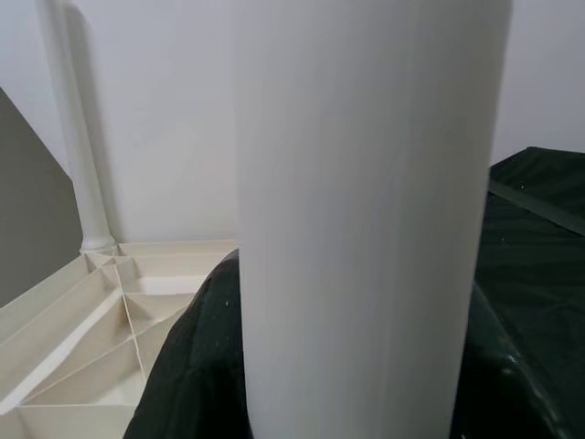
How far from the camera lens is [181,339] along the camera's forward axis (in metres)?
0.063

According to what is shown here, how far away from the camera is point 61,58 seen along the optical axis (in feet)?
1.618

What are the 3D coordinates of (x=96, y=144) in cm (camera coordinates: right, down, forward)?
(-28.5, -10.0, 53.4)

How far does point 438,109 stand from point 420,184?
0.035 feet

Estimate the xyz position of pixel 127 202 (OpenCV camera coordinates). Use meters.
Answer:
(-0.251, -0.018, 0.558)

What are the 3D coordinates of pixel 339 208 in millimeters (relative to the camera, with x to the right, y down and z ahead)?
(7, -1, 54)

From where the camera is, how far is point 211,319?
0.064 m

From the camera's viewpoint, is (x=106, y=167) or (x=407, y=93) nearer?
(x=407, y=93)

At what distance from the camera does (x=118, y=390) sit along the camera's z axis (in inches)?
13.39

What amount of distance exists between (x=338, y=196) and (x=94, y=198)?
0.589m

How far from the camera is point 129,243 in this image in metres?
0.575

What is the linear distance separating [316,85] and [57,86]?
0.581 m

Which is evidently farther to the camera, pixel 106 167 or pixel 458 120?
pixel 106 167

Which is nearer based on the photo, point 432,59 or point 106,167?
point 432,59

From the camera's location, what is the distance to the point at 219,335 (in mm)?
61

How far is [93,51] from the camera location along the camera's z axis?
1.621 ft

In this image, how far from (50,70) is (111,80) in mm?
79

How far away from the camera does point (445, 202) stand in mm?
56

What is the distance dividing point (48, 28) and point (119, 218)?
0.263 meters

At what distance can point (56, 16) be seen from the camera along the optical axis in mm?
467
